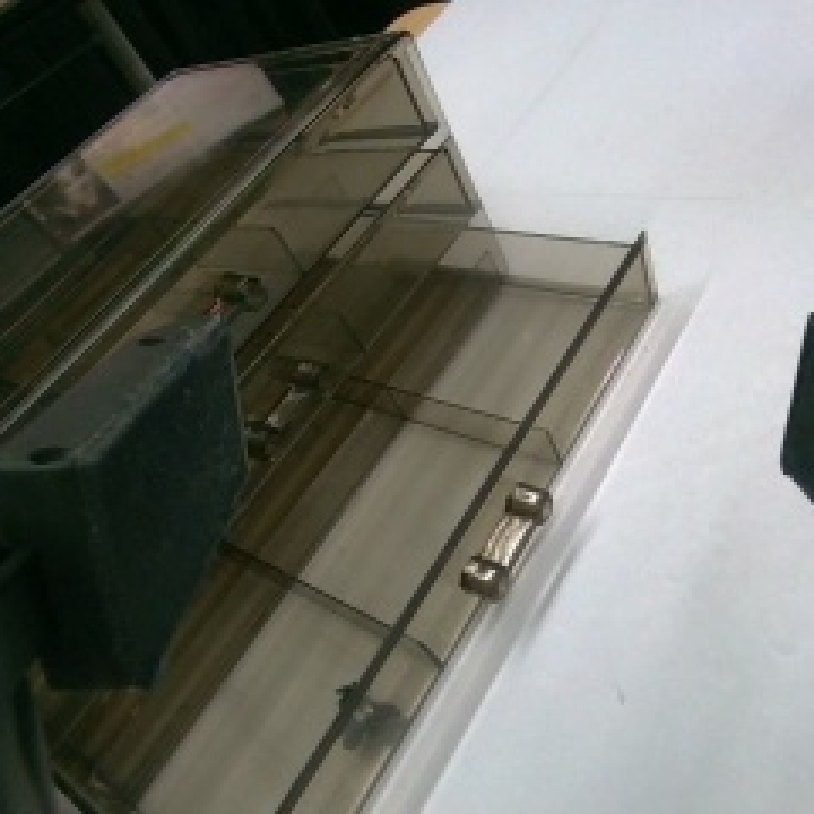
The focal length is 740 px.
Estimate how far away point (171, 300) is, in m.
0.187
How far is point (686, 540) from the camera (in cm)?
20.1
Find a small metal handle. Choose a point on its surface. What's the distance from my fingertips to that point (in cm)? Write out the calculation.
Where the fingertips would meet: pixel (511, 375), depth ≈ 10.8 cm
Small metal handle: pixel (490, 568), depth ≈ 19.6 cm
Ahead = object depth - fingertip depth = 19.6 - 10.8 = 8.8 cm
Right of the fingertips ≈ -0.2 cm
Down from the fingertips ≈ 4.7 cm
Straight-line distance = √(ahead² + right² + down²) = √(8.8² + (-0.2)² + 4.7²) = 10.0 cm
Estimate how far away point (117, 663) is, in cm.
7.4
